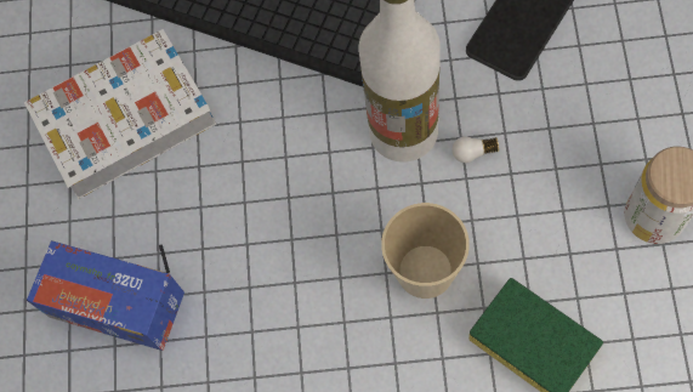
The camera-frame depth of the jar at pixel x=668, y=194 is 0.972 m.
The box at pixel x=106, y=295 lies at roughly 1.029 m from the camera.
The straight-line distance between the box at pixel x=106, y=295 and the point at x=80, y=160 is 0.172 m.
